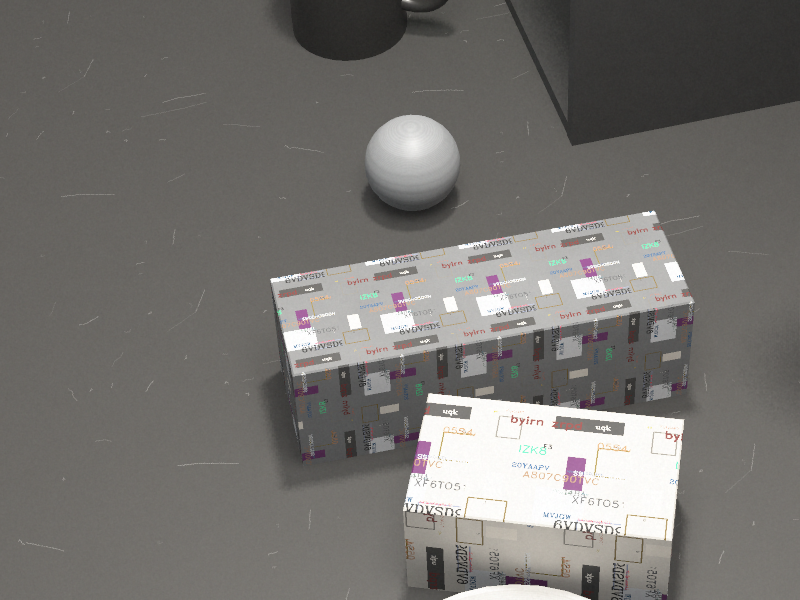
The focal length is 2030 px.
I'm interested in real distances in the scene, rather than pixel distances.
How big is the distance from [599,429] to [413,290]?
0.424ft

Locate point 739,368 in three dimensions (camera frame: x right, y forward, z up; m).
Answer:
(0.187, 1.116, -0.038)

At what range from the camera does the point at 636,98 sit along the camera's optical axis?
48.58 inches

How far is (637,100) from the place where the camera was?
123.5 cm

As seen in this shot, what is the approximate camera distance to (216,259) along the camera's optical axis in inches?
46.95

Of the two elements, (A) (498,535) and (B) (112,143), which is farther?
(B) (112,143)

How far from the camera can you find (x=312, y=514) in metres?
1.058

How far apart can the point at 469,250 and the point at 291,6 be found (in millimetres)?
305

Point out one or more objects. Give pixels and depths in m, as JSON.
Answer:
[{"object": "box", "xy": [542, 499], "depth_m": 0.978}]

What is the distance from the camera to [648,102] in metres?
1.239

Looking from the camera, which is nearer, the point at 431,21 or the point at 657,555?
the point at 657,555

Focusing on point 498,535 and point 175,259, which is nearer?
point 498,535

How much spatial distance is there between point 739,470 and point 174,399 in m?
0.309

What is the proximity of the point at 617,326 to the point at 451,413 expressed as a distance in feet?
0.338

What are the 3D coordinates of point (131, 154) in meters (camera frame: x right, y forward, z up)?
(-0.167, 1.260, 0.090)

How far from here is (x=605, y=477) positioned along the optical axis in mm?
986

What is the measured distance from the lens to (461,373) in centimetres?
105.3

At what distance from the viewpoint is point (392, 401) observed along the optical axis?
1058mm
